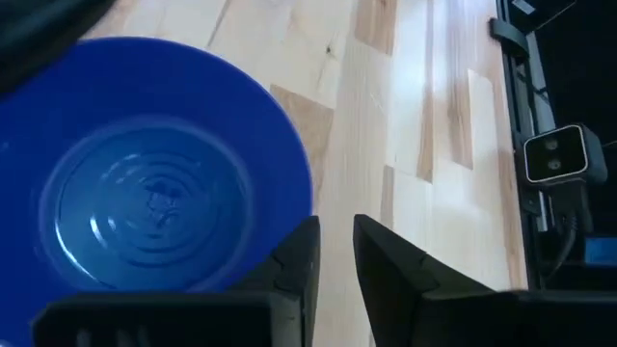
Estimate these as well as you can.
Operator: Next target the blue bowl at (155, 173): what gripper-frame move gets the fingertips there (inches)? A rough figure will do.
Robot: 3 inches left, then 0 inches up, then 2 inches forward.
